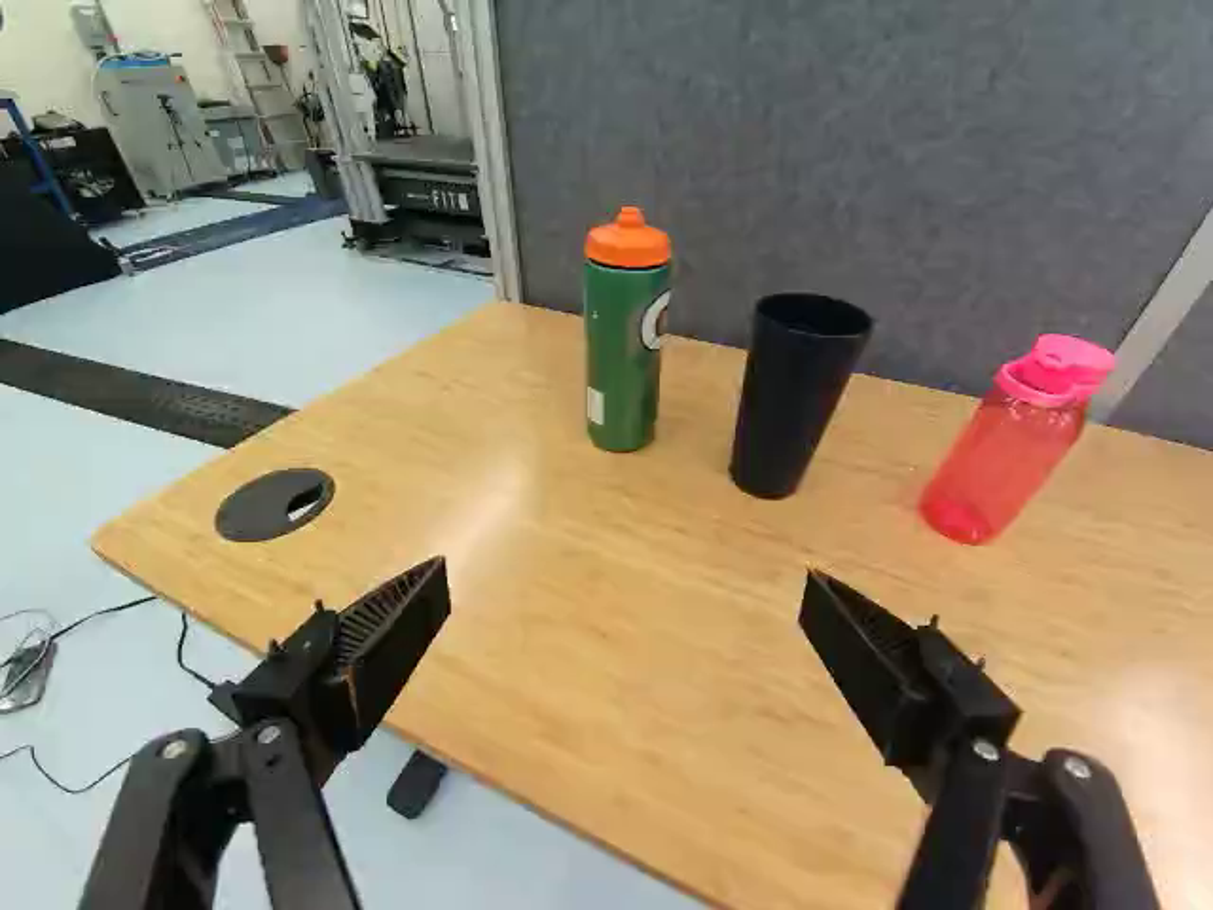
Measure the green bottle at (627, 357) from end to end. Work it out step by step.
Physical size ~ 21.9 cm
Edge pixels: (627, 207), (627, 450)
Apparent size = 450 - 207 = 243 px
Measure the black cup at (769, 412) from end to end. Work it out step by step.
Physical size ~ 17.9 cm
Edge pixels: (736, 482), (825, 295)
Apparent size = sqrt((825 - 736)**2 + (482 - 295)**2) = 207 px
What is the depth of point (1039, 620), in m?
0.341
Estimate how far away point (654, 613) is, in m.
0.341
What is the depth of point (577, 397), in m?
0.562
